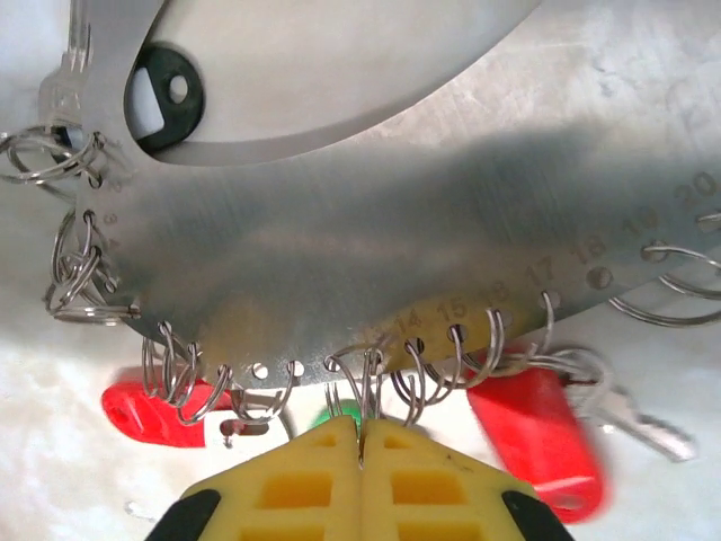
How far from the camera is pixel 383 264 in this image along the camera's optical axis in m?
0.099

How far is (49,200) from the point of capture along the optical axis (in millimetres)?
124

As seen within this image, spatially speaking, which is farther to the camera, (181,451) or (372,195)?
(181,451)

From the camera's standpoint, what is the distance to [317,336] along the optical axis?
0.350 feet

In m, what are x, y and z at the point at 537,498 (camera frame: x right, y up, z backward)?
(0.025, -0.031, -0.062)

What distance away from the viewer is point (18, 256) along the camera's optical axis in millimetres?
133

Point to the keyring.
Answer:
[368, 389]

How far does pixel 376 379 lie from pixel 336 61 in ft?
0.241

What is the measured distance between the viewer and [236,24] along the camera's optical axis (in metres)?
0.098

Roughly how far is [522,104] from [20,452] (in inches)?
7.75

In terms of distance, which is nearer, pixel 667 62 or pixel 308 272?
pixel 667 62

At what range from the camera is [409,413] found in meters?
0.111

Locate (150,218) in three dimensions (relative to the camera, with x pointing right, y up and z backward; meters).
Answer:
(-0.052, 0.014, -0.110)

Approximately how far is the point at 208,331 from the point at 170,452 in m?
0.054

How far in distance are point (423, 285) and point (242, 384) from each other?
0.055 meters

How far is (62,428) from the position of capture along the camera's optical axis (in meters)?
0.150

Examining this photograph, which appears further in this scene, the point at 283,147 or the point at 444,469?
the point at 283,147

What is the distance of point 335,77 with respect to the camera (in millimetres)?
96
